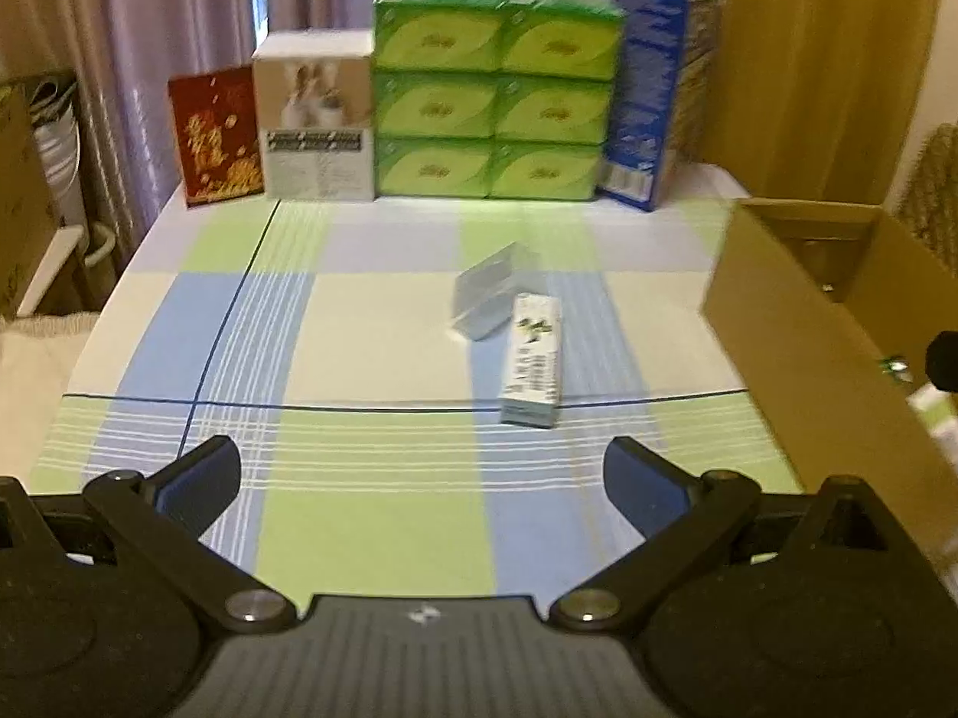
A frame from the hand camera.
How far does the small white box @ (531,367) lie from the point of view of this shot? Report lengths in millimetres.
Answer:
432 mm.
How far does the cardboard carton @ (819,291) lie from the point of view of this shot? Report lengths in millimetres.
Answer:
339 mm.
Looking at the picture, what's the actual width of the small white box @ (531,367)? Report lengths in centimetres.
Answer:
4.3 cm.
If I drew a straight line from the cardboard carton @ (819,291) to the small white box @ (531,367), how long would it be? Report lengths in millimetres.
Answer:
229 mm.
